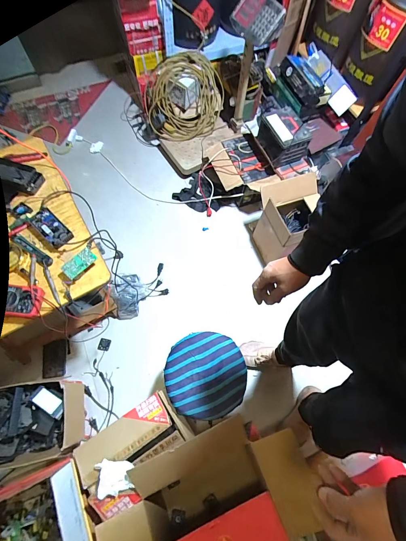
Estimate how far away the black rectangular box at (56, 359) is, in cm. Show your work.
Endpoints: (55, 340), (54, 378)
Actual size ≈ 16.9 cm
Apparent size = sqrt((55 - 54)^2 + (378 - 340)^2) = 38 px
Focal length ≈ 270 px
Distance = focal length * actual size / apparent size = 270 * 16.9 / 38 = 120.1 cm
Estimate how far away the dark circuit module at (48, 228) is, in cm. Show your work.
Endpoints: (35, 213), (66, 244)
Actual size ≈ 13.2 cm
Apparent size = sqrt((66 - 35)^2 + (244 - 213)^2) = 44 px
Distance = focal length * actual size / apparent size = 270 * 13.2 / 44 = 81.0 cm
